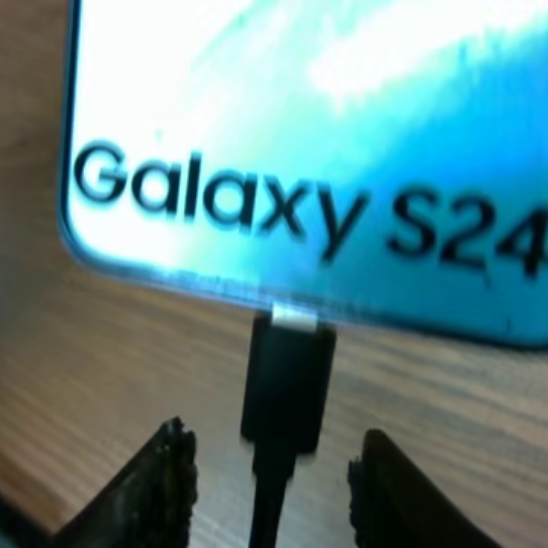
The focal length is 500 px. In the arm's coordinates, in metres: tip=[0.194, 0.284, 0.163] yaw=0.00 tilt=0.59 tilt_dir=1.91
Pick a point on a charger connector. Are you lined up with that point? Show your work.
Charger connector: at (288, 373)
Spot straight below the gripper: (282, 453)
Error right in the picture ≈ 0.006 m
Error up in the picture ≈ 0.017 m
Picture right, in the arm's axes = (cos(yaw), sin(yaw)) = (cos(0.00), sin(0.00)) = (1.000, 0.000)
Picture up, in the arm's axes = (-sin(yaw), cos(yaw)) = (0.000, 1.000)
Move = error right · picture right + error up · picture up = 0.006 · (1.000, 0.000) + 0.017 · (0.000, 1.000) = (0.006, 0.017) m
New position = tip + move = (0.194, 0.284) + (0.006, 0.017) = (0.200, 0.301) m
Length of the move = √(0.006² + 0.017²) = 0.018 m
Lined up (within 0.02 m)? 0.018 < 0.02, so yes
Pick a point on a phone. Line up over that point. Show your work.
Phone: at (364, 105)
Spot straight below the gripper: (282, 453)
Error right in the picture ≈ 0.019 m
Error up in the picture ≈ 0.050 m
Picture right, in the arm's axes = (cos(yaw), sin(yaw)) = (cos(0.00), sin(0.00)) = (1.000, 0.000)
Picture up, in the arm's axes = (-sin(yaw), cos(yaw)) = (0.000, 1.000)
Move = error right · picture right + error up · picture up = 0.019 · (1.000, 0.000) + 0.050 · (0.000, 1.000) = (0.019, 0.050) m
New position = tip + move = (0.194, 0.284) + (0.019, 0.050) = (0.213, 0.334) m
Length of the move = √(0.019² + 0.050²) = 0.053 m
Already lined up (within 0.02 m)? 0.053 ≥ 0.02, so no
